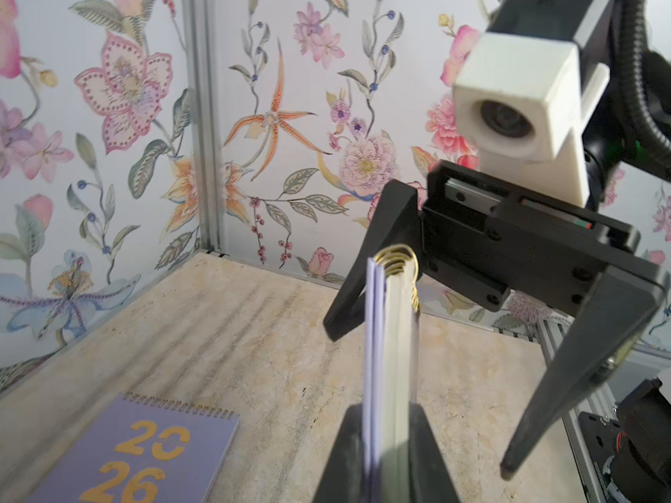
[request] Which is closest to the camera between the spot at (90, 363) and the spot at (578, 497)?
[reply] the spot at (578, 497)
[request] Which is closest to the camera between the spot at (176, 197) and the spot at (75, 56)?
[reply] the spot at (75, 56)
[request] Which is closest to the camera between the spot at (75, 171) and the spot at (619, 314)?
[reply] the spot at (619, 314)
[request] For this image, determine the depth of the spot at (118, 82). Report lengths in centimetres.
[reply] roughly 53.2 cm
